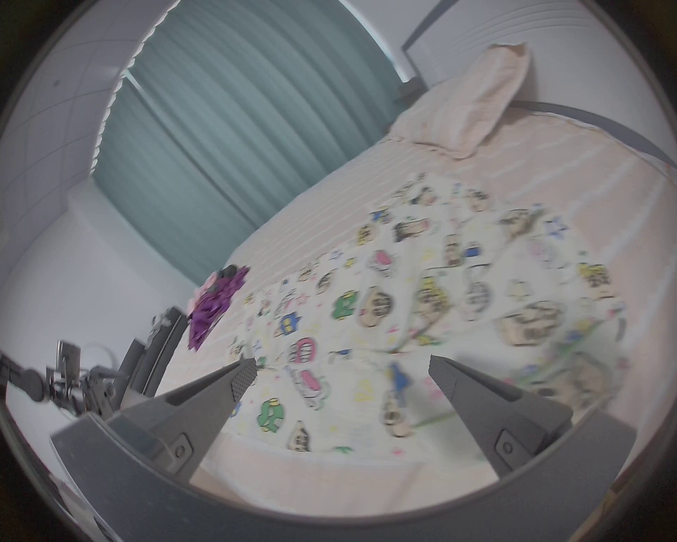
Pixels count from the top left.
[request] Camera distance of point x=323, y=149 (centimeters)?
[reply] 127.7
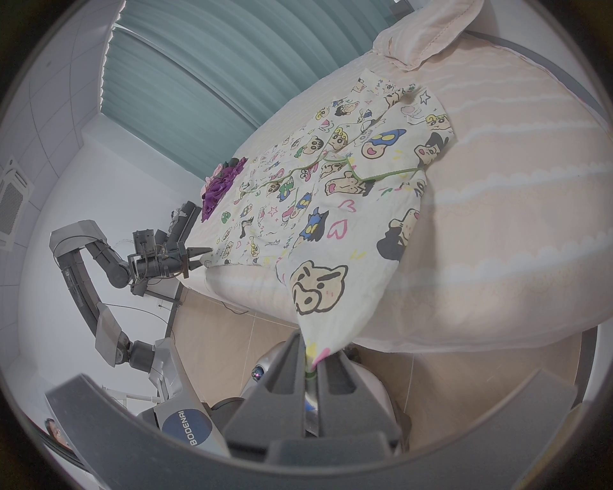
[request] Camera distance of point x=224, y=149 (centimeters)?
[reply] 182.9
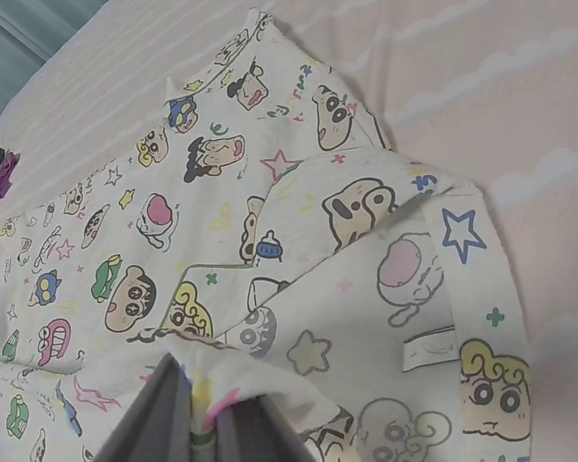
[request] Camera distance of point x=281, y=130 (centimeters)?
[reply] 23.4
